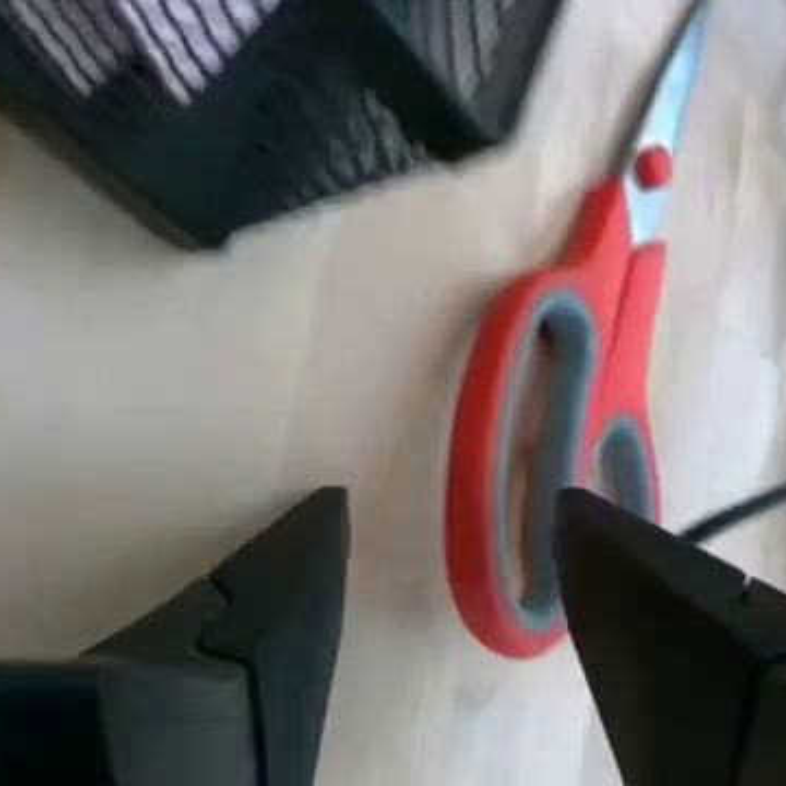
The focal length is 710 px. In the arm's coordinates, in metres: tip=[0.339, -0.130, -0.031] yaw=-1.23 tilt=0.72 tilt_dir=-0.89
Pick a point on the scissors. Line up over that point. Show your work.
Scissors: at (581, 304)
Where the gripper would land: (395, 499)
Error right in the picture ≈ 0.047 m
Error up in the picture ≈ 0.033 m
Picture right, in the arm's axes = (cos(yaw), sin(yaw)) = (cos(-1.23), sin(-1.23)) = (0.334, -0.942)
Picture up, in the arm's axes = (-sin(yaw), cos(yaw)) = (0.942, 0.334)
Move = error right × picture right + error up × picture up = 0.047 × (0.334, -0.942) + 0.033 × (0.942, 0.334) = (0.047, -0.033) m
Target = tip + move = (0.339, -0.130) + (0.047, -0.033) = (0.386, -0.163) m
Distance to move = √(0.047² + (-0.033)²) = 0.057 m
Lined up before moving (within 0.02 m)? 0.057 ≥ 0.02, so no
